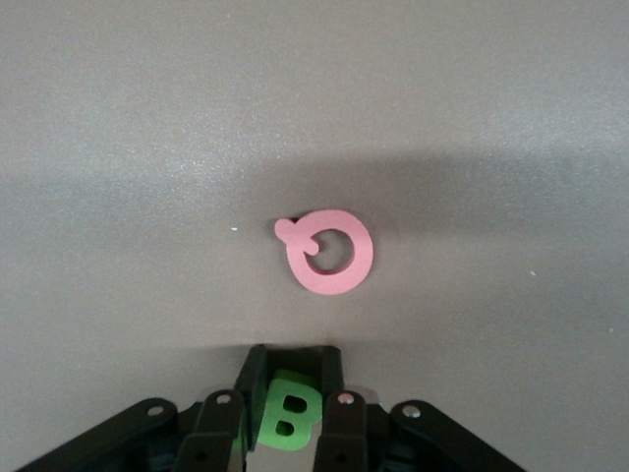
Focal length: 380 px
Q1. Depth to the point at (x=512, y=421), please. (Unit: centimetres) Use a full sentence.
A1. The point at (x=512, y=421) is at a depth of 16.1 cm.

Q2. The point at (x=275, y=334) is how far from the camera? (Unit: centimetres) Use a full sentence.
A2. The point at (x=275, y=334) lies at roughly 15.8 cm from the camera.

Q3. What is the depth value of the point at (x=150, y=194)? (Unit: centimetres) Use a full sentence.
A3. Relative to the camera, the point at (x=150, y=194) sits at a depth of 15.0 cm.

Q4. What's the camera's distance to the point at (x=281, y=250)? (Unit: centimetres) Use a full sentence.
A4. The point at (x=281, y=250) appears at a camera distance of 15.2 cm.

Q5. quick q: the point at (x=273, y=115) under 7 cm from the cam?
A5. no

Q6. Along the viewing direction, how far away is the point at (x=562, y=84)? (Unit: centimetres) Use a full sentence.
A6. The picture puts the point at (x=562, y=84) at a depth of 13.9 cm.

Q7. Say the depth of the point at (x=270, y=73). (Unit: centimetres) Use a full sentence.
A7. The distance between the lens and the point at (x=270, y=73) is 14.1 cm.

